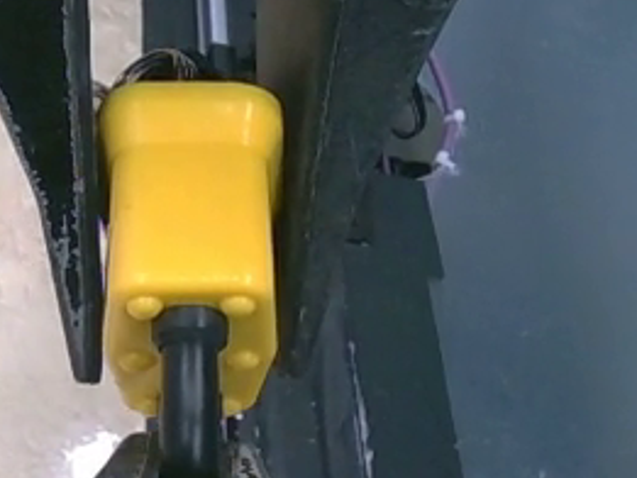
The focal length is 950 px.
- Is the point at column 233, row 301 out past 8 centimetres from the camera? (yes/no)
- yes
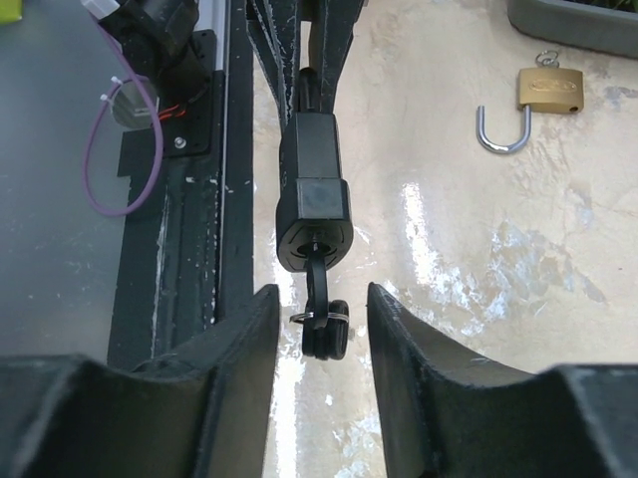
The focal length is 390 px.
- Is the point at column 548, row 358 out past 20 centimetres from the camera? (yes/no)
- yes
